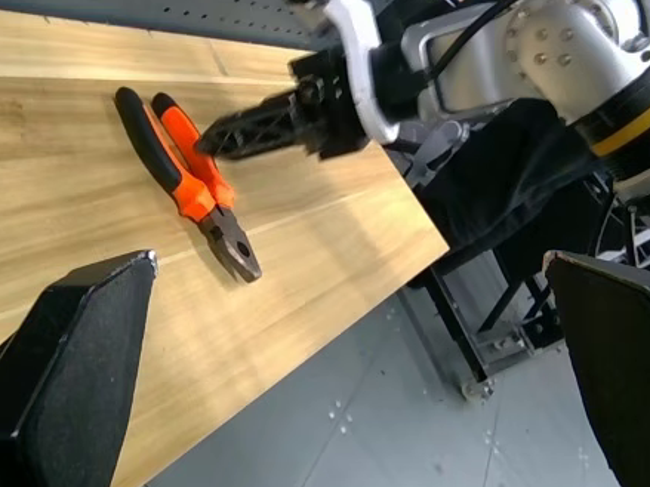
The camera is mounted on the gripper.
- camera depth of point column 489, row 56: 32.8 cm
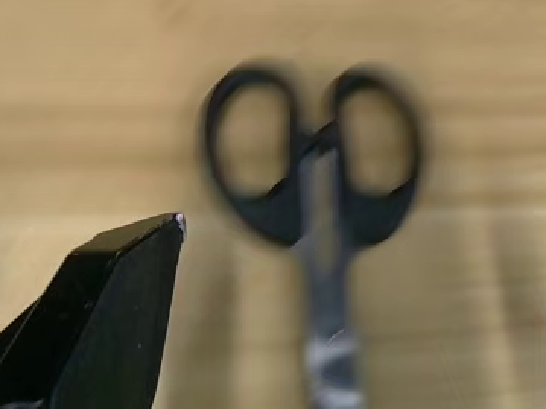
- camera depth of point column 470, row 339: 15.6 cm
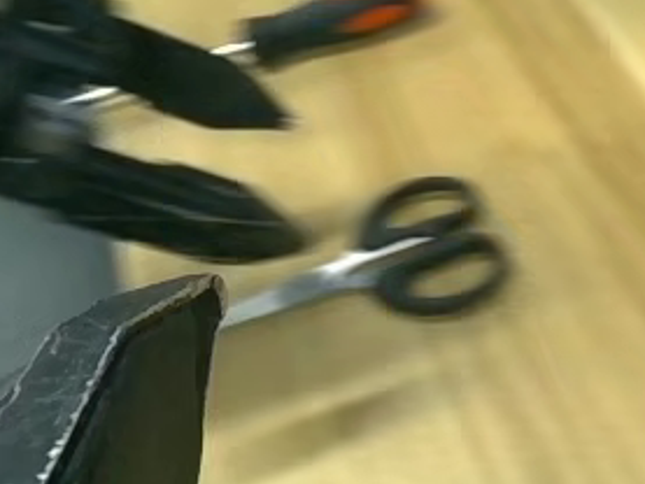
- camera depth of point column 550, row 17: 43.5 cm
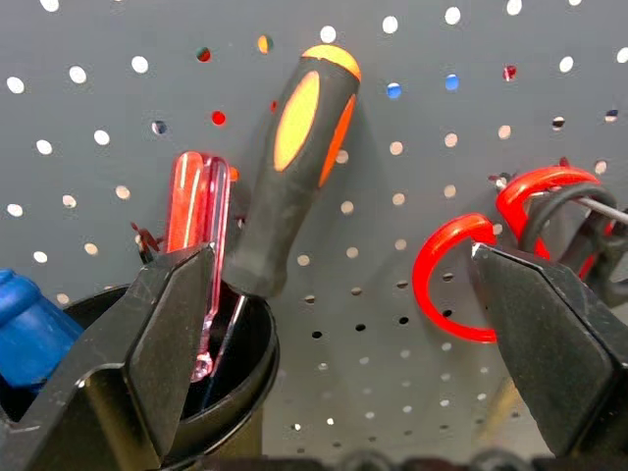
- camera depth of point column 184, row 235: 14.6 cm
